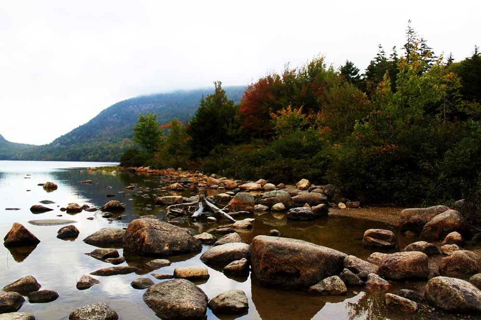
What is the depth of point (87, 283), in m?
4.820
